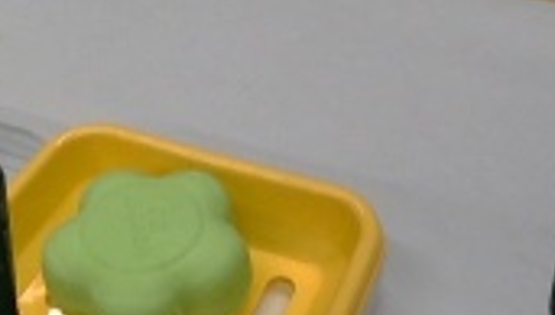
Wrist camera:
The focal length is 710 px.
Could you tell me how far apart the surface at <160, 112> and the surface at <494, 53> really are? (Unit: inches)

Looks like 6.4 in.

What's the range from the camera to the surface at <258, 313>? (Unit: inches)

Somewhere near 9.3 in.

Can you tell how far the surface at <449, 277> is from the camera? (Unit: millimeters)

That's 255 mm.

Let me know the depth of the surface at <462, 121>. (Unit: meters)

Close to 0.315 m.

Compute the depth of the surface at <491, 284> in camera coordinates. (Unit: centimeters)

Roughly 25.3 cm from the viewpoint.

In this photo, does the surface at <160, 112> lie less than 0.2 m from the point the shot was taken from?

no

